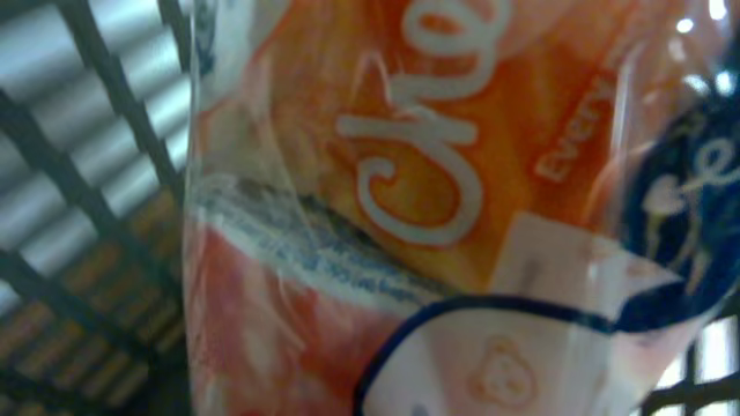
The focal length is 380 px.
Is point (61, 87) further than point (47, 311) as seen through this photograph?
No

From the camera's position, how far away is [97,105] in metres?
0.141

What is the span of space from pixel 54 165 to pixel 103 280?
66 mm

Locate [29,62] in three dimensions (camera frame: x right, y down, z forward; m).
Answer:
(-0.108, -0.046, 0.118)

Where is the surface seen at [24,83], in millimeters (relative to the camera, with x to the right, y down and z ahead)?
(-111, -40, 119)

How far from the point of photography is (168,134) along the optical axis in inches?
6.95

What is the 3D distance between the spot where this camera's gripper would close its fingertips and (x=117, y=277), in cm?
15.4

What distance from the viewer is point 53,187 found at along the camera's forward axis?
140 millimetres

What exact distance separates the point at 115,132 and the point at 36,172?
0.031 metres

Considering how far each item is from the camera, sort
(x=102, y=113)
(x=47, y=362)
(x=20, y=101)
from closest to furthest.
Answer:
(x=20, y=101) < (x=102, y=113) < (x=47, y=362)

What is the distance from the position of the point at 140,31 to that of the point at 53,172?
2.46 inches

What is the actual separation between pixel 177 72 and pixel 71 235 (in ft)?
0.271

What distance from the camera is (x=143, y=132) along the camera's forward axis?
0.538ft

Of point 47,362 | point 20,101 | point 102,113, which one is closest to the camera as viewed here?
point 20,101

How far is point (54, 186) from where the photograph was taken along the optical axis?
0.141m

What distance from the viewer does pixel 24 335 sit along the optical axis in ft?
0.511

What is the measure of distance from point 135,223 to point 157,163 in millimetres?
32

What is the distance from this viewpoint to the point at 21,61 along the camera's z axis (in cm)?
11.6

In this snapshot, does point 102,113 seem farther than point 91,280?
No

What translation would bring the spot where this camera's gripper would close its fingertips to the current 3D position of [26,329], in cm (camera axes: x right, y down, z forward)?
(-14.3, 1.7, 6.0)

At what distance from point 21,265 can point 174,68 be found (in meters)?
0.098

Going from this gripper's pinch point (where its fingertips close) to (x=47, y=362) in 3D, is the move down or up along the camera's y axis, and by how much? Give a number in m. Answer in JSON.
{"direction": "down", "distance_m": 0.037}

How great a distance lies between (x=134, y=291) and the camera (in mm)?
199

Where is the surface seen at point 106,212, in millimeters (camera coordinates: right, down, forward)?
(-117, 1, 165)

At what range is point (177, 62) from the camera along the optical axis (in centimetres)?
16.5

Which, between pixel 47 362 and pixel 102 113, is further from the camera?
pixel 47 362
